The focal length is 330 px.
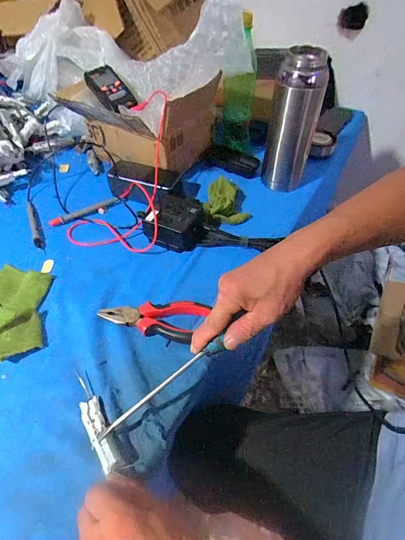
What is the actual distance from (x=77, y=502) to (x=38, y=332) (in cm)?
21.0

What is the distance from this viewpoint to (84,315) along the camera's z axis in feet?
1.49

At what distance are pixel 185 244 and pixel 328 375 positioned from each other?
734mm

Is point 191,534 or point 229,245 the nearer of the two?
point 229,245

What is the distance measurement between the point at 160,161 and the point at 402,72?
0.64m

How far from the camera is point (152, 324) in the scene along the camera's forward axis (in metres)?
0.42

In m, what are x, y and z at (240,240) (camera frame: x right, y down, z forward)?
(0.061, -0.046, 0.522)

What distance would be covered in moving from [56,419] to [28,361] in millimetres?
87

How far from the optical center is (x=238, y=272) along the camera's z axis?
333 mm

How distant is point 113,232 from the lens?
553 millimetres

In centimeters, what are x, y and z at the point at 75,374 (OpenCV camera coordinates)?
(-15.2, 12.7, 39.4)

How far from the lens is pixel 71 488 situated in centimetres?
32.4

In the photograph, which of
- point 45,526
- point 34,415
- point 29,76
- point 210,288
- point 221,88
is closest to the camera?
point 45,526

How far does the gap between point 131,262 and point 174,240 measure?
0.07 metres

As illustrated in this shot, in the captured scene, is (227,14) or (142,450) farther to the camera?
(227,14)

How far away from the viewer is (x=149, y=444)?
0.35 metres

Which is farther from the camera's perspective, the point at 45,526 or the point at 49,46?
the point at 49,46

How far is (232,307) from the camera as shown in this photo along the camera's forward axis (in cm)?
32.5

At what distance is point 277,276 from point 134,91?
0.54 metres

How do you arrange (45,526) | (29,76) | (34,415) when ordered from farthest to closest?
(29,76)
(34,415)
(45,526)

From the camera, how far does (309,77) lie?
48.2 cm

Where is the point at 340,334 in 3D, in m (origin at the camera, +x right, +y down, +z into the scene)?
(0.452, 0.211, 1.057)

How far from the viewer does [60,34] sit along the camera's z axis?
0.69m
